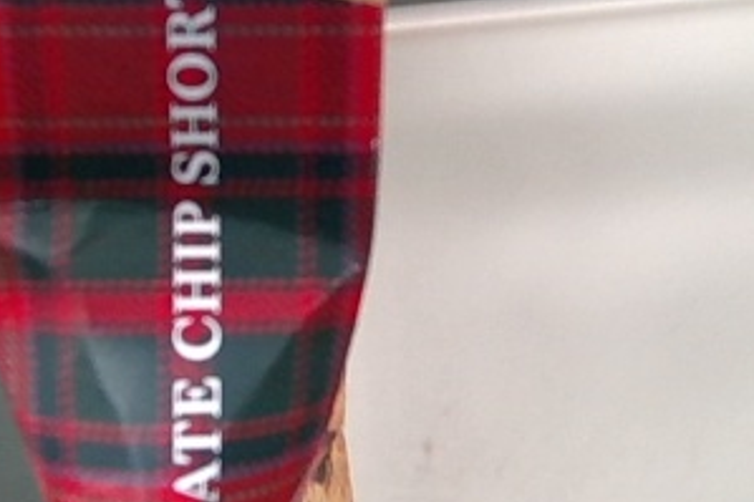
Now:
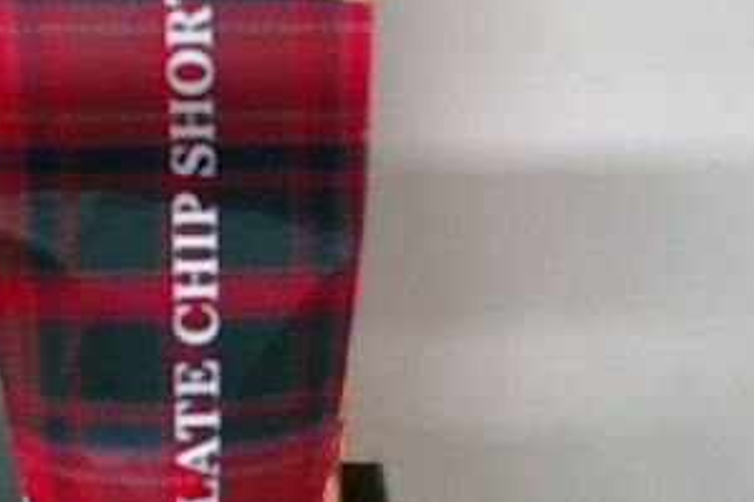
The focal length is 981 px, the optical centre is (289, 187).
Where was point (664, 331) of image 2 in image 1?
[585, 360]
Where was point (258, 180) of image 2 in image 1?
moved
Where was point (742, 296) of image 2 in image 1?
[632, 335]
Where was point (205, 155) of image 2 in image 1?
moved
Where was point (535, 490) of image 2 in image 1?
[513, 463]
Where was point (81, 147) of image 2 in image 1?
moved
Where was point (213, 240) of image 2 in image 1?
moved
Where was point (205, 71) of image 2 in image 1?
moved
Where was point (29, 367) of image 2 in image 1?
moved
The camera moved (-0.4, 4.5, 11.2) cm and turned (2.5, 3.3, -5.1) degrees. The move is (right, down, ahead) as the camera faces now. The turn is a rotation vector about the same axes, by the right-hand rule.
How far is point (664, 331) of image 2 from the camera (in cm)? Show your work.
Match in image 1: (585, 360)
Lens distortion: small
With the camera's turn undone = (585, 360) rotated by (-2.5, -3.3, 5.1) degrees = (509, 425)
Shift in x = 509 - 664 = -155 px
Pixels from centre = 509 - 289 = 220 px
Depth = (focal length * move right - pixels from centre * move ahead) / shift = (981 * (-0.4) - 220 * 11.2) / (-155) = (-392.4 - 2464) / (-155) = -2856.4 / (-155) = 18.4 cm
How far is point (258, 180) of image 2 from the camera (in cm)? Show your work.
Match in image 1: it moved, so can't triangulate
Estimated depth ≈ 9.3 cm
